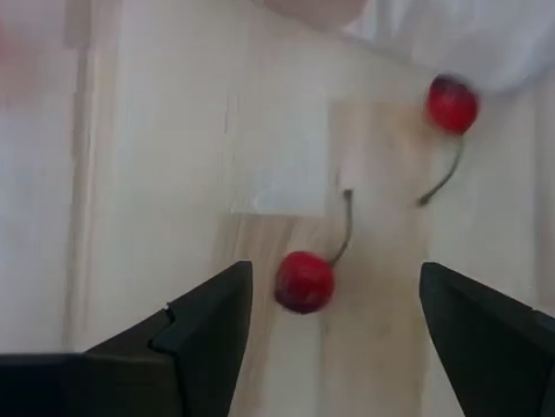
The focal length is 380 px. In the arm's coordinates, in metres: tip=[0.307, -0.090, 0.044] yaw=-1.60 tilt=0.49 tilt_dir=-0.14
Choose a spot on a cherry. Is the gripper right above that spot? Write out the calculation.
Cherry: pixel (305, 279)
Going straight down, the gripper lands at: (328, 275)
Error right in the image ≈ -0.008 m
Error up in the image ≈ -0.001 m
Image right, in the arm's axes = (cos(yaw), sin(yaw)) = (cos(-1.60), sin(-1.60)) = (-0.029, -1.000)
Image up, in the arm's axes = (-sin(yaw), cos(yaw)) = (1.000, -0.029)
Move = error right × image right + error up × image up = -0.008 × (-0.029, -1.000) + (-0.001) × (1.000, -0.029) = (-0.001, 0.008) m
New position = tip + move = (0.307, -0.090) + (-0.001, 0.008) = (0.306, -0.082) m
Length of the move = √((-0.001)² + 0.008²) = 0.008 m
Lined up (within 0.02 m)? 0.008 < 0.02, so yes
